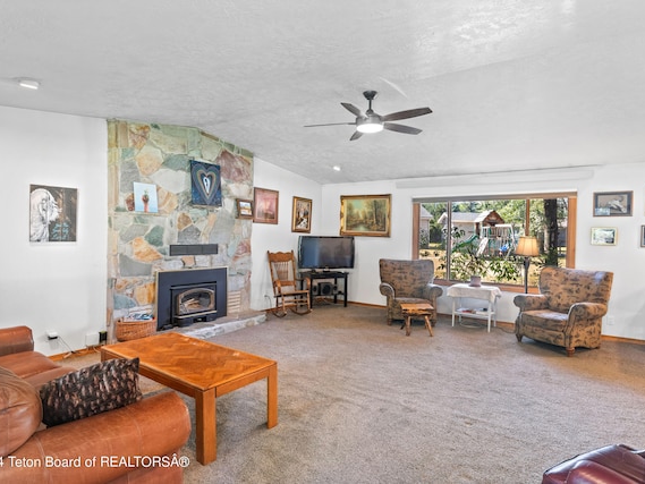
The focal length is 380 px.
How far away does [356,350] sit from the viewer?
4.40 meters

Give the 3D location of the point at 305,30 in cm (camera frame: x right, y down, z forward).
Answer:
(-11, -140, 250)

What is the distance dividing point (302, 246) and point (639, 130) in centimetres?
492

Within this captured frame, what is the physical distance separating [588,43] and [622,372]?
3.19 m

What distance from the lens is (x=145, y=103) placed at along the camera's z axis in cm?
390

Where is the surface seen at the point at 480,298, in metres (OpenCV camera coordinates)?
(2.32, 0.83, 5.53)

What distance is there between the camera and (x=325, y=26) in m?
2.46

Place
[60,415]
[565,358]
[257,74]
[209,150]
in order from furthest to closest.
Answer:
[209,150] → [565,358] → [257,74] → [60,415]

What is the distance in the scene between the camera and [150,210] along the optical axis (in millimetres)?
4731

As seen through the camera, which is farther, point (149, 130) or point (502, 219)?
point (502, 219)

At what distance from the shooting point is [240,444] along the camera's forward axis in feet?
7.95

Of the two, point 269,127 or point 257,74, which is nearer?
point 257,74

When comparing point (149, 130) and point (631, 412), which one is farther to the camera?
point (149, 130)

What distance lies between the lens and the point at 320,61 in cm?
299

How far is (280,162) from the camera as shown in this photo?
645cm

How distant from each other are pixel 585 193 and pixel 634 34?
3.18 metres

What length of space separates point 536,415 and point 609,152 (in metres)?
3.53

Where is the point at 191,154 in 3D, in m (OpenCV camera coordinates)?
(-1.78, -1.18, 5.12)

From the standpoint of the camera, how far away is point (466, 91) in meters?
3.52

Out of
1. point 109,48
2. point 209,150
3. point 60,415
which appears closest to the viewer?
point 60,415

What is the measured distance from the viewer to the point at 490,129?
4.30 metres

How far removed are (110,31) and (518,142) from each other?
4287mm

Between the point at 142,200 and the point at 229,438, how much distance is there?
10.6 ft
